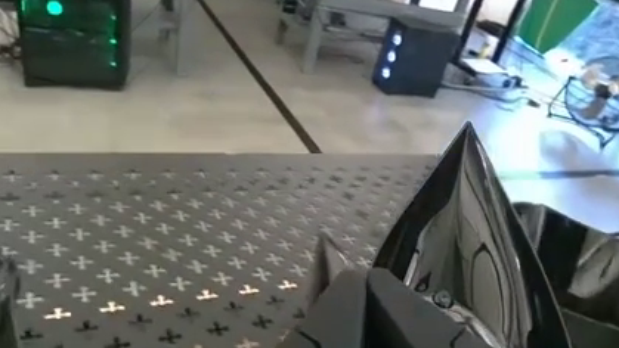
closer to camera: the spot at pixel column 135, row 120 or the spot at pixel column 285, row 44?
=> spot at pixel column 135, row 120
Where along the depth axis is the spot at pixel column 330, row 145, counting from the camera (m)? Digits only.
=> 2.6
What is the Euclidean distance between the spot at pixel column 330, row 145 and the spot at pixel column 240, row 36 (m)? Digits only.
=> 1.7
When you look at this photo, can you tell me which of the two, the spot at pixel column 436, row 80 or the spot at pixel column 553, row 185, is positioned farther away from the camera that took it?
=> spot at pixel column 436, row 80
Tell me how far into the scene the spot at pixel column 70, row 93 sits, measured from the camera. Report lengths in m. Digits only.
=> 2.4
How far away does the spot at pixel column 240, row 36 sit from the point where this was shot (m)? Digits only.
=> 3.8
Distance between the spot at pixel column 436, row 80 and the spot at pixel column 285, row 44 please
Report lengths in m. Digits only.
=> 1.2
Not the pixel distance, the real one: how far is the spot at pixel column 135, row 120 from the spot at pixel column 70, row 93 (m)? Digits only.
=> 0.4
